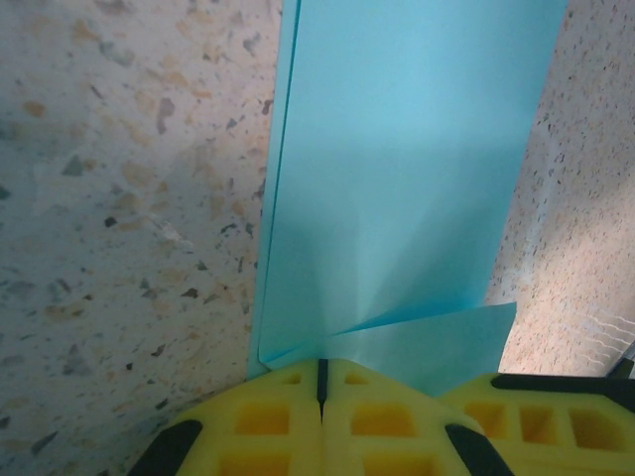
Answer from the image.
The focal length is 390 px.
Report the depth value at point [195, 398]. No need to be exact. Somewhere near 0.07 meters.
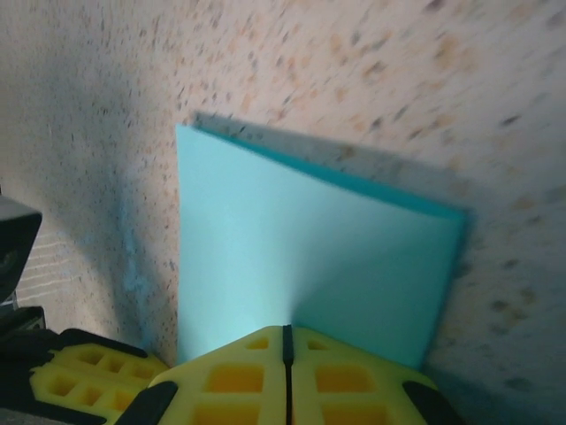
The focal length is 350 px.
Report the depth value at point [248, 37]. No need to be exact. Somewhere near 0.09 meters.
